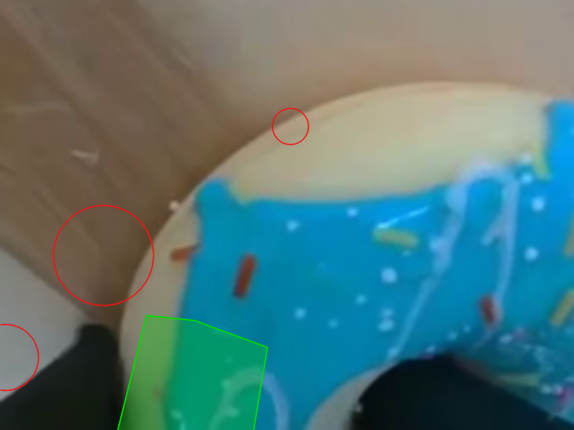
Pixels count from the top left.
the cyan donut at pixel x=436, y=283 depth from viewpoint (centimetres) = 9
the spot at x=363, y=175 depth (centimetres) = 9
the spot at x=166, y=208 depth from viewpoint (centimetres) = 10
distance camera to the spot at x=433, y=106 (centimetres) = 9
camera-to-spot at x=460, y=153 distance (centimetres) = 9
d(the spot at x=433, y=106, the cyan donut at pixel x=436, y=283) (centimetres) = 2
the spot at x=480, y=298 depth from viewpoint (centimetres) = 9
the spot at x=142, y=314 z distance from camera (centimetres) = 9
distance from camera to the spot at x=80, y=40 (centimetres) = 9
